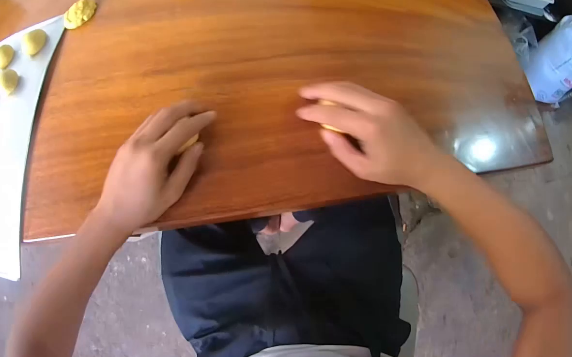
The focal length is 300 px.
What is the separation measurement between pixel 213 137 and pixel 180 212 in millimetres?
90

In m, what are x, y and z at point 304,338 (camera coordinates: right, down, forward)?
(0.030, 0.249, 0.416)

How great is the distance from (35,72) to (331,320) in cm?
63.1

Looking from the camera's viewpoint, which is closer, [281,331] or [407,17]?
[407,17]

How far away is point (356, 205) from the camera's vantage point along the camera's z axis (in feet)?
1.70

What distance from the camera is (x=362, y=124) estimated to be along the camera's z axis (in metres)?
0.28

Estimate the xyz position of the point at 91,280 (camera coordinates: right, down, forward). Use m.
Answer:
(-0.208, 0.106, 0.256)

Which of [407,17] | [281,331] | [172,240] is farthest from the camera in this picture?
[172,240]

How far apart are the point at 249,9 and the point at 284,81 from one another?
0.13 metres

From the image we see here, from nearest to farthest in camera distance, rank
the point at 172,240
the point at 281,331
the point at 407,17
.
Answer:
the point at 407,17 < the point at 281,331 < the point at 172,240

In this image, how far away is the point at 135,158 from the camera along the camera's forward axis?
26.0 centimetres

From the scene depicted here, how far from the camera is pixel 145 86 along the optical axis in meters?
0.33

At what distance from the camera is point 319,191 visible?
31.8 cm

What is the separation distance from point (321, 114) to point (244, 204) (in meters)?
0.12

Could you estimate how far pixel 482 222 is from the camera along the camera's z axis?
0.26 meters

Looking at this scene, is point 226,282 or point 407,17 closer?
point 407,17

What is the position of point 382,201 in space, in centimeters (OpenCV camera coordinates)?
(17.6, 4.0, 52.3)

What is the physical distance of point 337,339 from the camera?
16.71 inches

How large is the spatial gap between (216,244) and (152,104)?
254 mm

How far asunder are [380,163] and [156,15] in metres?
0.36

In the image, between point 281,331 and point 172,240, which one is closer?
point 281,331

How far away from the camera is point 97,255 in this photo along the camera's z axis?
25.9 centimetres

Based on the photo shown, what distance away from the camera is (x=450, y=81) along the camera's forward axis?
344 millimetres
